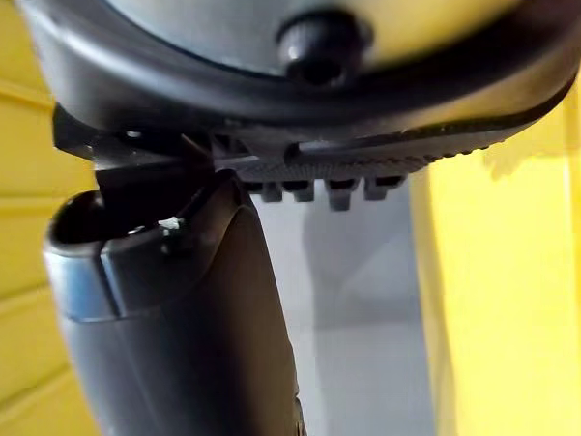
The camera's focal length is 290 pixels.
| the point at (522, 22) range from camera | 0.048m |
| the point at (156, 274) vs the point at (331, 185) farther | the point at (331, 185) |
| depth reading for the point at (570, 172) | 0.133m |
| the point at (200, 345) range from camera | 0.058m |
